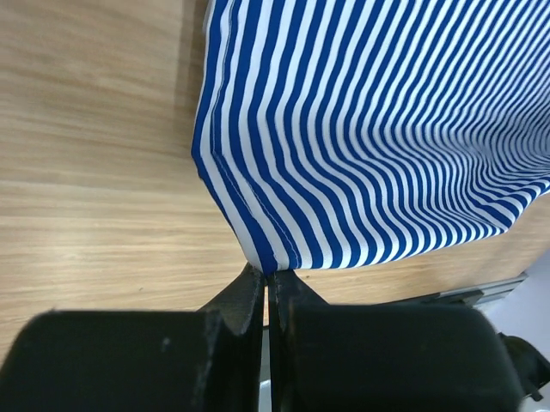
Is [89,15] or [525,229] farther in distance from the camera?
[525,229]

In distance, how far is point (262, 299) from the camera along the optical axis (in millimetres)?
84

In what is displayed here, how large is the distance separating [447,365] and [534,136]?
1.034ft

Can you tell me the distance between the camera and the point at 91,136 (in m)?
0.129

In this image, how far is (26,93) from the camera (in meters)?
0.111

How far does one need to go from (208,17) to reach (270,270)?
91 millimetres

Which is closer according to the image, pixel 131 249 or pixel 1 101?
pixel 1 101

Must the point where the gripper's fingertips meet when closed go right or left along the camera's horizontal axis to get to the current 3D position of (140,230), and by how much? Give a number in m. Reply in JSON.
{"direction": "left", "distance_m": 0.065}

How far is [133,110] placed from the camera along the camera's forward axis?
0.130 metres

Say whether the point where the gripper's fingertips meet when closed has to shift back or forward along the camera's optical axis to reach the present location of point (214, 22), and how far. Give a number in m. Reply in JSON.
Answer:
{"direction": "back", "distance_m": 0.029}

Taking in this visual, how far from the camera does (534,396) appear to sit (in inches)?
16.38

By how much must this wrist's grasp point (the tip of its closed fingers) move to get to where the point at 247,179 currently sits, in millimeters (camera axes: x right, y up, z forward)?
(-10, 32, 11)

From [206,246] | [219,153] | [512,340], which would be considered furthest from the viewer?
[512,340]

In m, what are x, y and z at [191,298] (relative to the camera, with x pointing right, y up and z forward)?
(-0.057, -0.061, 0.228)

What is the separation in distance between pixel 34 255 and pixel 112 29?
107 mm

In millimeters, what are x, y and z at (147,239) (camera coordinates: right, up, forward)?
(-67, -16, 176)

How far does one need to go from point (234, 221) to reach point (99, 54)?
76mm

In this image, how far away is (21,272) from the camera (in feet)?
0.507

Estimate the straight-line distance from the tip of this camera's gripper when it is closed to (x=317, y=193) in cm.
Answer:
4.2

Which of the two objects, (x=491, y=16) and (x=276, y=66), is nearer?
(x=276, y=66)

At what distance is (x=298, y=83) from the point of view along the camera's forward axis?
15.2cm

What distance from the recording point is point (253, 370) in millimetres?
55

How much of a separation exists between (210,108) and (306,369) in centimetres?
12.7

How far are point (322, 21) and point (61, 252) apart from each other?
0.512 feet

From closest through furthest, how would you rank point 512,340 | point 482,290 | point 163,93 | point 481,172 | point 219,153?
1. point 163,93
2. point 219,153
3. point 481,172
4. point 512,340
5. point 482,290

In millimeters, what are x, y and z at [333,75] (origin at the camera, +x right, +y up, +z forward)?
(27, 62, 156)

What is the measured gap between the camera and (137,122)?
134 mm
